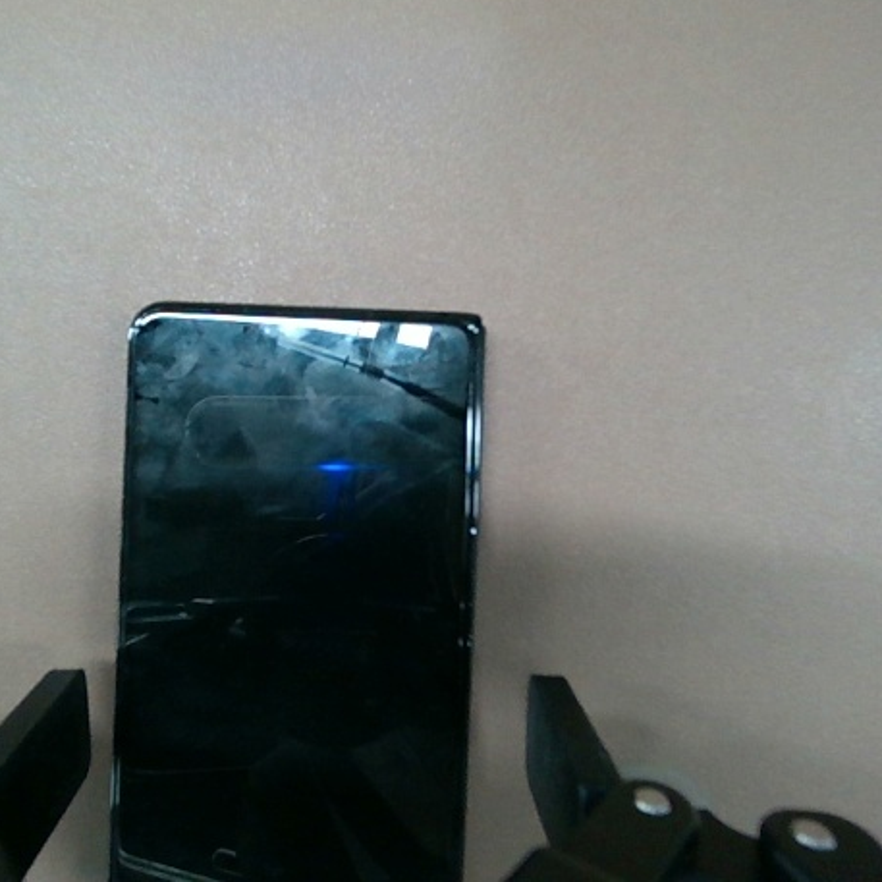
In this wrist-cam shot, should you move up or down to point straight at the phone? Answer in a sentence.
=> For pointing at the phone, the required shift in the wrist image is up.
